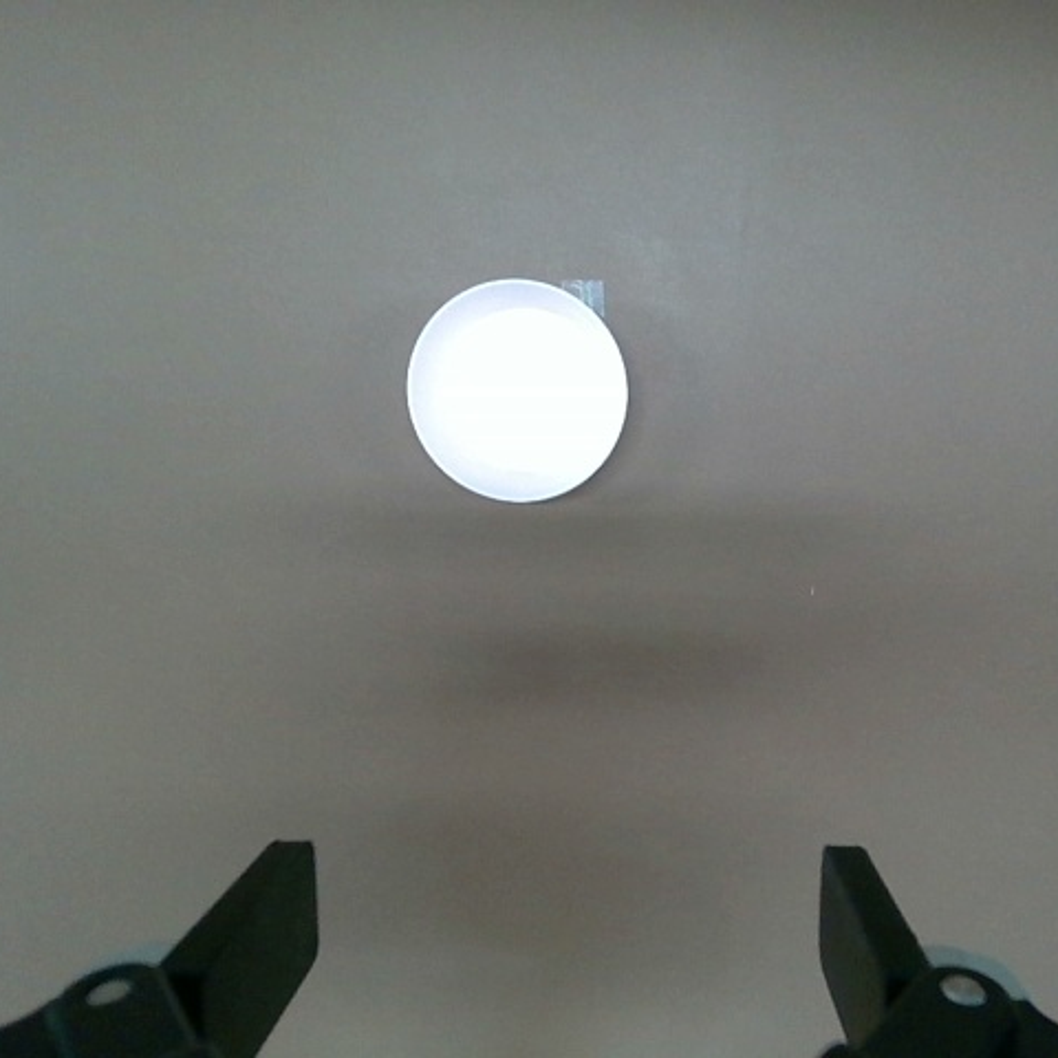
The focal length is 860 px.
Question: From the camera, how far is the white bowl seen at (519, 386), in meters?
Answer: 0.499m

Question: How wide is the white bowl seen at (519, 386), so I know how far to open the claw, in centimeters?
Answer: 12.0cm

